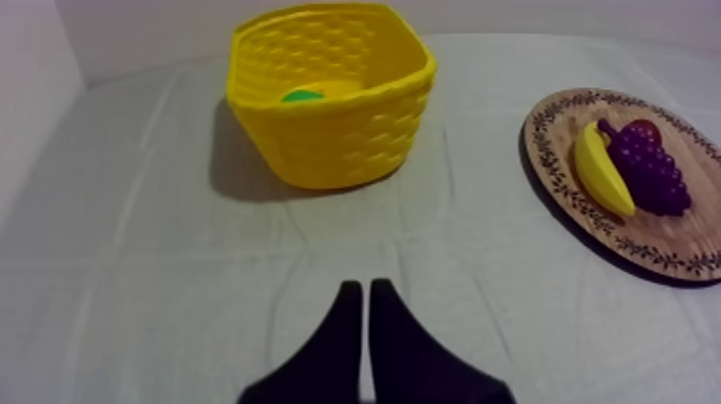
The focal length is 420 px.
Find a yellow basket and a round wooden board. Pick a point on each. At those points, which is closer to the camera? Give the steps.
Yellow basket: pixel (341, 49), depth ~ 51.3 cm
Round wooden board: pixel (672, 244), depth ~ 32.9 cm
Comparison: 32.9 < 51.3
Answer: round wooden board
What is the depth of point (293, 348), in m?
0.293
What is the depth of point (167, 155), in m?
0.466
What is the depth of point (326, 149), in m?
0.354
